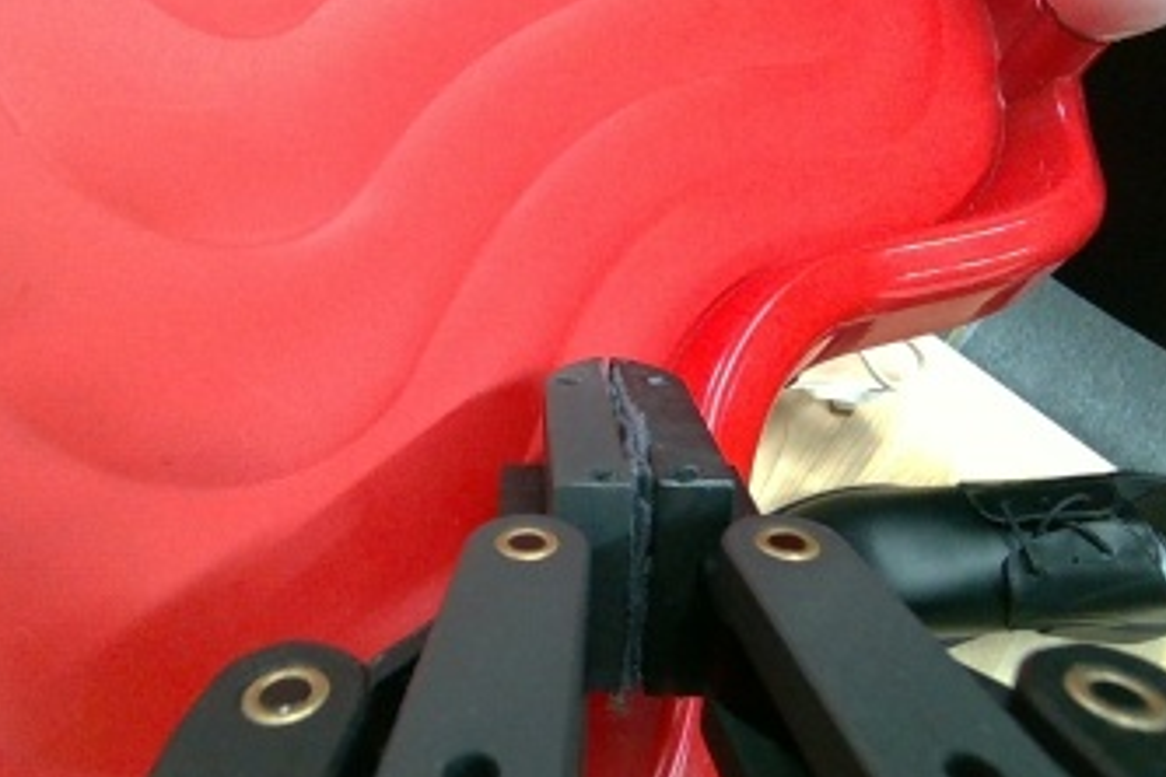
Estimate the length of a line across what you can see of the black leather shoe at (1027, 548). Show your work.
Actual size ≈ 8.0 cm
Endpoints: (1027, 481), (1027, 628)
Size in the image = 628 - 481 = 147 px
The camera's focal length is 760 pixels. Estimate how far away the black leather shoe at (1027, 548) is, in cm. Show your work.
Depth = focal length * actual size / size in the image = 760 * 8.0 / 147 = 41.4 cm
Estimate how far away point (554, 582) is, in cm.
6.8
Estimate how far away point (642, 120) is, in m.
0.14
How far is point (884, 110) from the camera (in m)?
0.16
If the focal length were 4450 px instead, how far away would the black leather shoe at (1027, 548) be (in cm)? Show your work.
Depth = focal length * actual size / size in the image = 4450 * 8.0 / 147 = 242.2 cm
